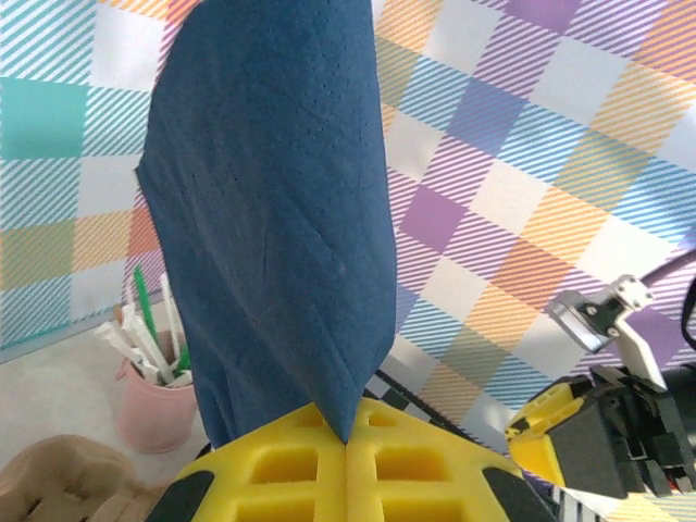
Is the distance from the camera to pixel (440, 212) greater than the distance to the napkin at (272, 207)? Yes
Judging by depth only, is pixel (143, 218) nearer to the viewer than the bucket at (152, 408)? No
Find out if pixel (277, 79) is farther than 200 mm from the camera No
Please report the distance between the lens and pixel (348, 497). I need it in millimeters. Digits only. 57
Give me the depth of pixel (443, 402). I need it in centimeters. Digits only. 78.4
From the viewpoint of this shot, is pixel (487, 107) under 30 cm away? No
